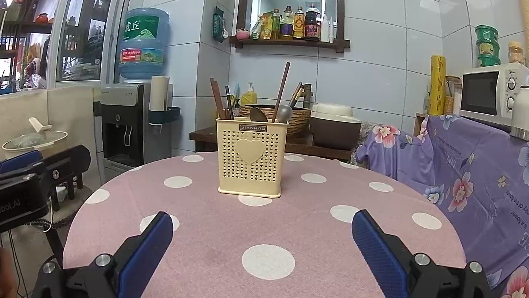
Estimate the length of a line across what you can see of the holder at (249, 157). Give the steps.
Physical size ≈ 13.0 cm
Opposite edges: (218, 153), (283, 160)
Apparent size = √((283 - 218)² + (160 - 153)²) = 65 px
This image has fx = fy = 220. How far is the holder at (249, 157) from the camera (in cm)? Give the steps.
Depth = focal length × physical size / apparent size = 220 × 13.0 / 65 = 44.0 cm
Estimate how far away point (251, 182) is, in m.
0.452
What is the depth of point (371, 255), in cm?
8.7
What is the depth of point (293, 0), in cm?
124.0
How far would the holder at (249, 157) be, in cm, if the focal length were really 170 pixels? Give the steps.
Depth = focal length × physical size / apparent size = 170 × 13.0 / 65 = 34.0 cm
